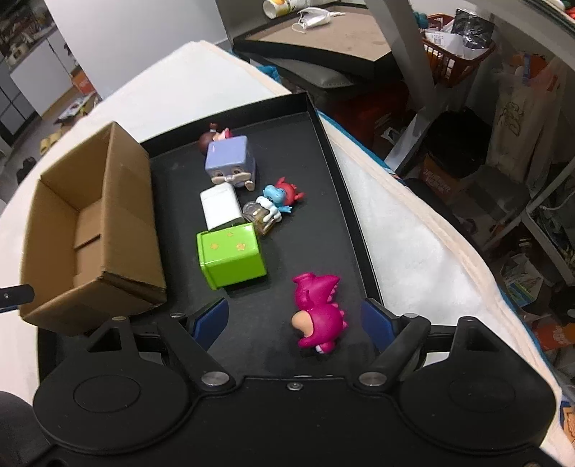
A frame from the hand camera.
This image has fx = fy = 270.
### From where the camera is, is the mask at (x=312, y=18) the more distant one compared to the white cloth-covered table at (x=413, y=244)? Yes or no?
Yes.

### is the black tray at (x=316, y=200) behind the green cube at (x=230, y=253) depth-wise
Yes or no?
Yes.

### Need depth of the empty open cardboard box at (x=90, y=230) from the camera.
289 mm.

### Where along the depth axis is the white block at (x=221, y=208), counting from the camera?
260 mm.

### Which is farther away in this picture, the red basket at (x=456, y=58) or the magenta dinosaur at (x=319, y=312)?
The red basket.

### Report the point-to-point distance between the point at (x=492, y=160) and the white block at (x=221, y=208).
537 mm.

